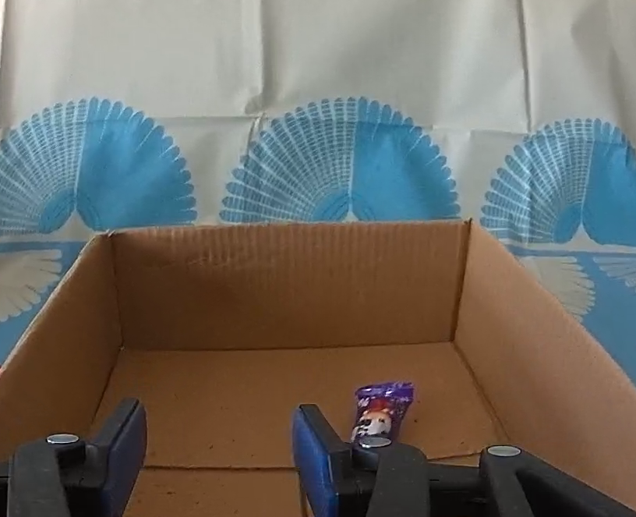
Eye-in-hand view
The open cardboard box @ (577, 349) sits 286mm from the camera.
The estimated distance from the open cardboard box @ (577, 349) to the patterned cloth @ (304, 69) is 456mm.
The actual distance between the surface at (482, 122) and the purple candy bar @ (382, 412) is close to 437mm.
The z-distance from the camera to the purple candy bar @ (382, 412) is 338mm.
